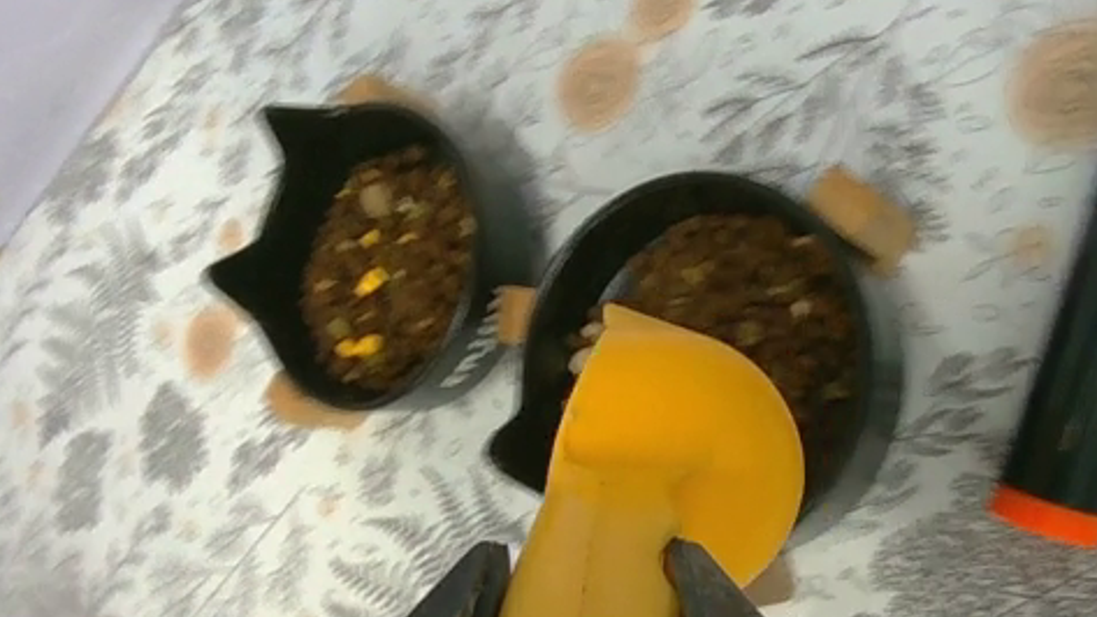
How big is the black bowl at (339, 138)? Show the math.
True size ≈ 12.4 cm
Edge pixels: (325, 402), (424, 117)
Size in pixels = √((424 − 325)² + (402 − 117)²) = 302 px
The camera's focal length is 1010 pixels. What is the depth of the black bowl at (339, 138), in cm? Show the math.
Distance = focal length × true size / size in pixels = 1010 × 12.4 / 302 = 41.5 cm
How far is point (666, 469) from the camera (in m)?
0.18
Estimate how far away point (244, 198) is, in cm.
53.0
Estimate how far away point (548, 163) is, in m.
0.42
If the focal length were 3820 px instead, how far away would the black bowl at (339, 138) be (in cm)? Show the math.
Distance = focal length × true size / size in pixels = 3820 × 12.4 / 302 = 156.8 cm
